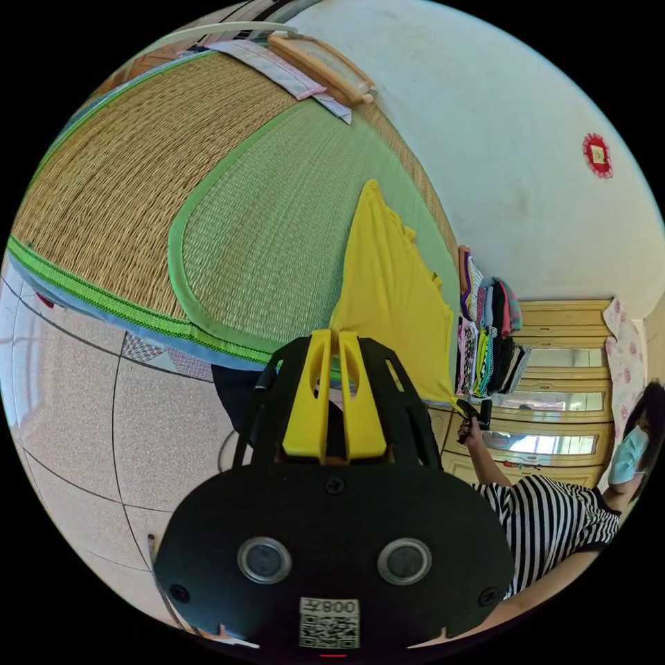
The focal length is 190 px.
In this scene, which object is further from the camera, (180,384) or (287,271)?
(180,384)

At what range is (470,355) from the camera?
99.3cm

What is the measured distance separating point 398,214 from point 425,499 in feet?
2.10

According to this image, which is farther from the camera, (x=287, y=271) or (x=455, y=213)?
(x=455, y=213)

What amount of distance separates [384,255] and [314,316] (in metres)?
0.23

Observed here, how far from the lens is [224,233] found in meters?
0.18

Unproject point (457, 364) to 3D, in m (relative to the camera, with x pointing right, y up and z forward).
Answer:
(0.749, -0.159, 1.045)

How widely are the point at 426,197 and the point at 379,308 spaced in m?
0.78

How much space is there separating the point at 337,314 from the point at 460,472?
2.05 m

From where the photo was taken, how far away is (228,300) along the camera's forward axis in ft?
0.65

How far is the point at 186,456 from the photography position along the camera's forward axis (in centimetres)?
59.0

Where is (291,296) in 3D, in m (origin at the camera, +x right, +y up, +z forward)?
(-0.058, 0.056, 0.259)

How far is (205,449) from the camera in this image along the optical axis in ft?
2.13

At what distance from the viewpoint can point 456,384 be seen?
3.369 ft

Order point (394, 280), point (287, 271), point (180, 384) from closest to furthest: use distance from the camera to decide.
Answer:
point (287, 271)
point (394, 280)
point (180, 384)

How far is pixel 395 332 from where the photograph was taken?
437 mm

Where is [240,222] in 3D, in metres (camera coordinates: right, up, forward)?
(-0.115, 0.142, 0.198)

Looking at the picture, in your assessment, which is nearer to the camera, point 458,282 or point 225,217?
point 225,217

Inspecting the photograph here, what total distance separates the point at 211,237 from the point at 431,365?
69.3 cm

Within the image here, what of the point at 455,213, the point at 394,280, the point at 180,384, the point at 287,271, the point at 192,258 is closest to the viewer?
the point at 192,258

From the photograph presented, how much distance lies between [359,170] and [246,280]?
0.41 m

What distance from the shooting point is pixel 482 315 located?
1356mm

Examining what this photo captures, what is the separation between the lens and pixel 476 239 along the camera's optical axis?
1.08m
